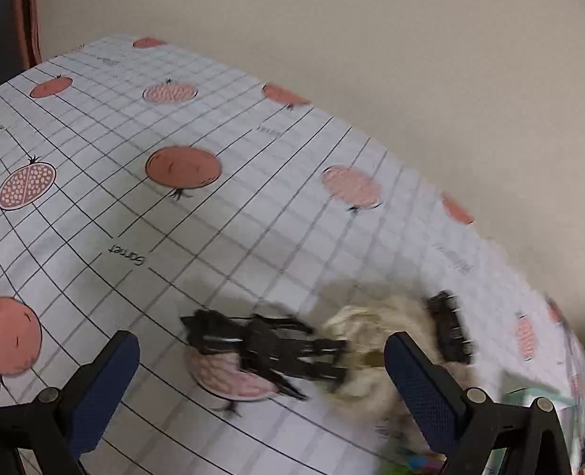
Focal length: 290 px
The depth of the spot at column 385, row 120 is 37 centimeters.
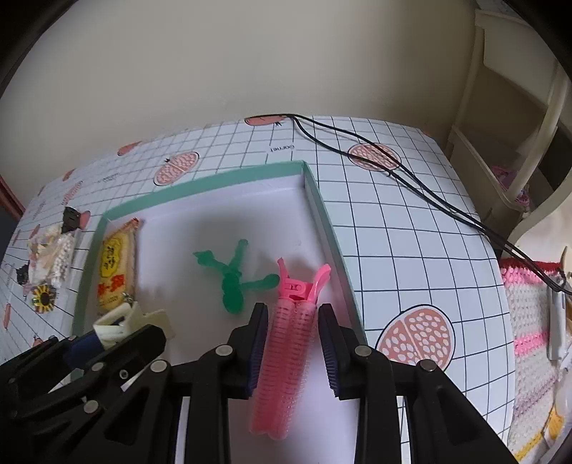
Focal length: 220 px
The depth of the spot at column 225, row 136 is 28 centimeters.
